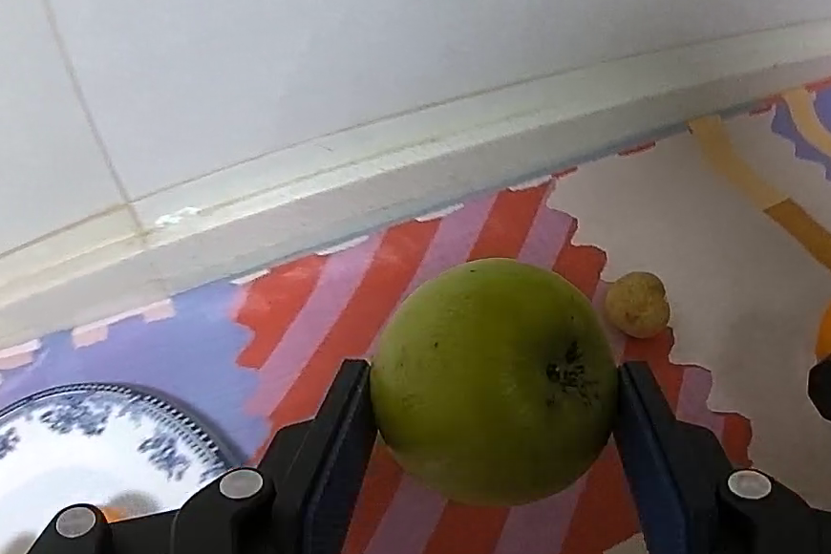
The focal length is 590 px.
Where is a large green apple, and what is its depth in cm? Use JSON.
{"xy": [492, 370], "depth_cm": 9.5}
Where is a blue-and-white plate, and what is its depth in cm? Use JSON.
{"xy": [120, 448], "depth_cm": 20.0}
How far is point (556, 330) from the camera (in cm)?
10.2
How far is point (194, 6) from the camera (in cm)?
20.8
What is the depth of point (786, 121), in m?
0.359
